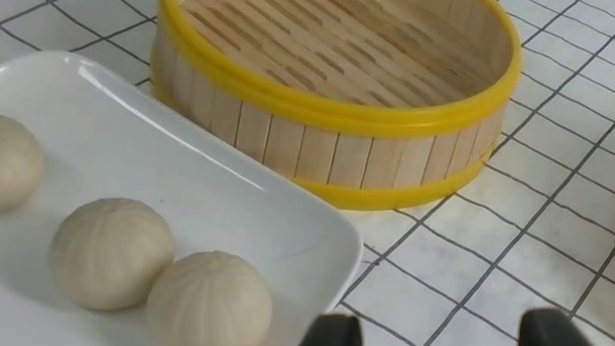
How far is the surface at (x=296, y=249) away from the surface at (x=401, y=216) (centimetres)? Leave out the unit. 7.4
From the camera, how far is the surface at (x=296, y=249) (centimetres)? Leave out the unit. 46.2
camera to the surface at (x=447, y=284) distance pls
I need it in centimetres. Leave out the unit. 46.9
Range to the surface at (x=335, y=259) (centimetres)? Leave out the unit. 45.2
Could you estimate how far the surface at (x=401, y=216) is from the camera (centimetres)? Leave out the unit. 50.7
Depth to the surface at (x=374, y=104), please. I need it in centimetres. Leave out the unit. 54.2
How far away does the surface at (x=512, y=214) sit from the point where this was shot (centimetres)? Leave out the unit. 52.4
